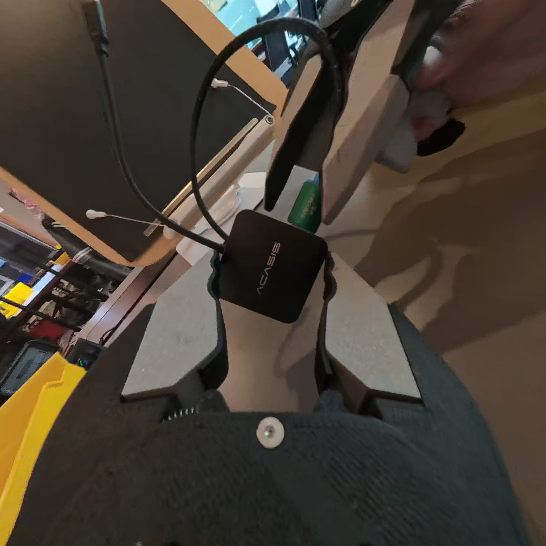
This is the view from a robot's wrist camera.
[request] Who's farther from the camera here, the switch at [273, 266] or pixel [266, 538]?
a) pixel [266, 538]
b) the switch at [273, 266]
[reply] b
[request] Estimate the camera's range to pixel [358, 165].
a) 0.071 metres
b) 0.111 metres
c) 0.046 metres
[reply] b
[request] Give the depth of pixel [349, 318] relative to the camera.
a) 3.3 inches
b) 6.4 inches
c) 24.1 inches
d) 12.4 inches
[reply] a
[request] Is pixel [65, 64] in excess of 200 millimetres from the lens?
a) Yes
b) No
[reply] a
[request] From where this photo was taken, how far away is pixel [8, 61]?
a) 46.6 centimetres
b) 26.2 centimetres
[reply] b
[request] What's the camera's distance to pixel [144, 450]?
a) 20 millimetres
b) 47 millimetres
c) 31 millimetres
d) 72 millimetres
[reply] b
